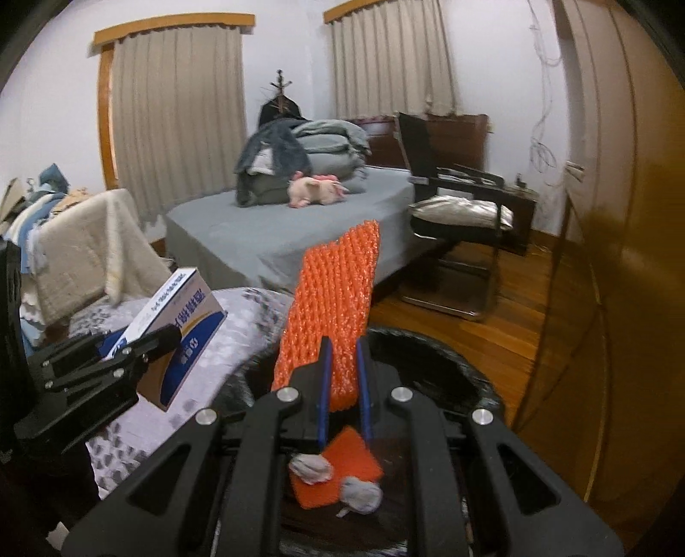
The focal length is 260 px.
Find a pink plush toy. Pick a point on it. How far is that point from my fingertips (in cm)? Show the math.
Where the fingertips would meet: at (346, 353), depth ≈ 12.9 cm
Pink plush toy: at (305, 190), depth ≈ 129.0 cm
Forward = object depth - fingertip depth = 129.0 - 12.9 = 116.1 cm
Right of the fingertips ≈ -20.0 cm
Down from the fingertips ≈ -50.4 cm
Total distance = √(forward² + right² + down²) = √(116.1² + (-20.0)² + (-50.4)²) = 128.1 cm
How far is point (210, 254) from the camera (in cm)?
98.5
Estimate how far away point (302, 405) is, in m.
0.077
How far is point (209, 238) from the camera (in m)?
1.048
